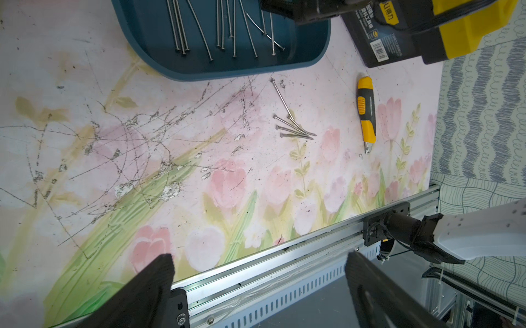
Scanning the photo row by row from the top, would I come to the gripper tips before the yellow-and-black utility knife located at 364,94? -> No.
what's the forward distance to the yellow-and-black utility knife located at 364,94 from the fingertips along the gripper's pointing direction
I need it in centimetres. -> Approximately 32.6 centimetres.
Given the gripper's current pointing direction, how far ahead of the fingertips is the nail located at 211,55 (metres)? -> Approximately 0.214 metres.
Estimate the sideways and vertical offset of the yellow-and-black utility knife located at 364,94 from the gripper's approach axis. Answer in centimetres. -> Right 21.2 centimetres, up 3.0 centimetres.
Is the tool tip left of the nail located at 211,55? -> No.
